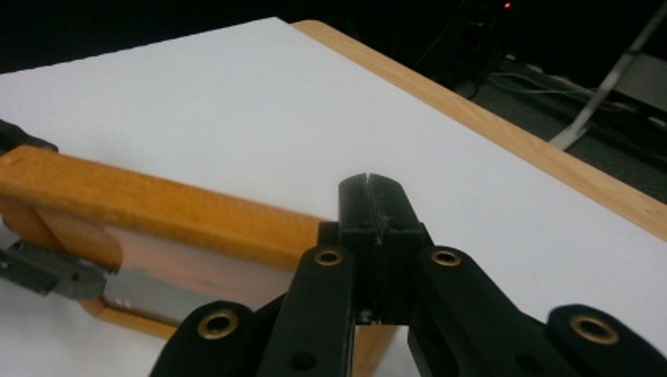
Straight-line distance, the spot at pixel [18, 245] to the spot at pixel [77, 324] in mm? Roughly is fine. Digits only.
81
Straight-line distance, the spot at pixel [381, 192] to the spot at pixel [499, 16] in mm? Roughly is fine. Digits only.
1836
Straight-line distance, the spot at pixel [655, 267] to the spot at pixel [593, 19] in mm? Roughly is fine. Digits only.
1881
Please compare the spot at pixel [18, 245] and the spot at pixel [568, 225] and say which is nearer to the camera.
spot at pixel [18, 245]
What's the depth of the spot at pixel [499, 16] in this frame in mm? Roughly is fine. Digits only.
1567
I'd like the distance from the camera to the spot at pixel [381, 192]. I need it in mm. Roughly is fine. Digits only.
95
